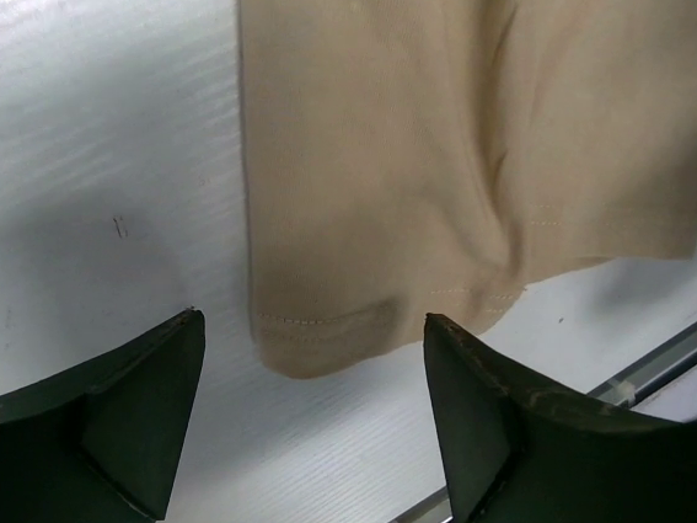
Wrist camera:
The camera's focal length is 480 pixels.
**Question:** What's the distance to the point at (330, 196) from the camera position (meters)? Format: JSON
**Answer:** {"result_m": 0.156}

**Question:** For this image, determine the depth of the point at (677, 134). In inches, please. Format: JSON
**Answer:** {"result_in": 8.5}

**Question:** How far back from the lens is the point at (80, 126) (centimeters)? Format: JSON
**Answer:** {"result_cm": 11.8}

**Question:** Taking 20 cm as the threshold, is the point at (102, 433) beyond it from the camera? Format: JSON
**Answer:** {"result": false}

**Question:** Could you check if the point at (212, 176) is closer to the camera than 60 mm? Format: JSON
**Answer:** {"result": false}

